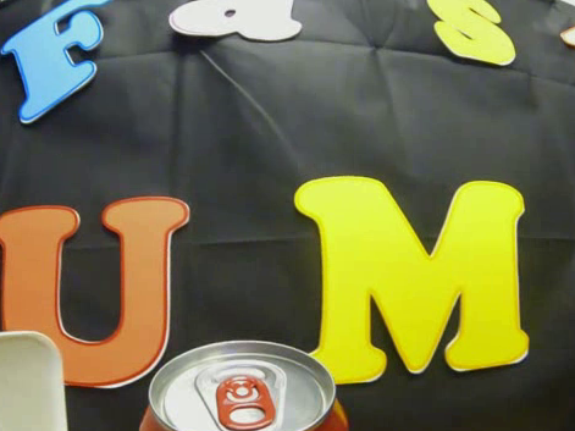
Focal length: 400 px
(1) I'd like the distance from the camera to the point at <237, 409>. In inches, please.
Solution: I'd estimate 3.6 in.
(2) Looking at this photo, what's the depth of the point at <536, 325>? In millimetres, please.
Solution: The camera is 471 mm from the point at <536, 325>.
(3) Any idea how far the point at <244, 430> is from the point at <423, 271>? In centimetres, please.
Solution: Best guess: 43.6 cm.
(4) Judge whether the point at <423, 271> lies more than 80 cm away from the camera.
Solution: No
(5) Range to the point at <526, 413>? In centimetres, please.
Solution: The depth is 43.8 cm.
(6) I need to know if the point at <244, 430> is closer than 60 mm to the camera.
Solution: No
